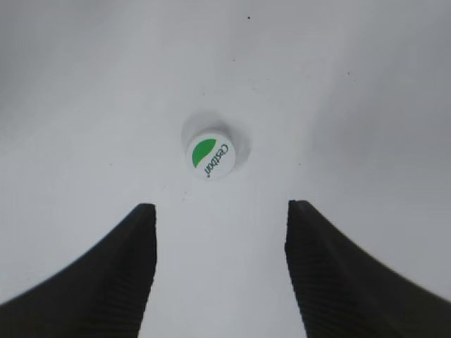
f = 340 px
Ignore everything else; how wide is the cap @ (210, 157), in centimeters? Looks like 2.7 cm.
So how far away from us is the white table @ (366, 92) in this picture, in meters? 0.204 m from the camera.
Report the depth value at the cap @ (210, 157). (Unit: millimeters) Its depth is about 201 mm.
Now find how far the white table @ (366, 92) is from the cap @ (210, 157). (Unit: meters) Around 0.099 m.
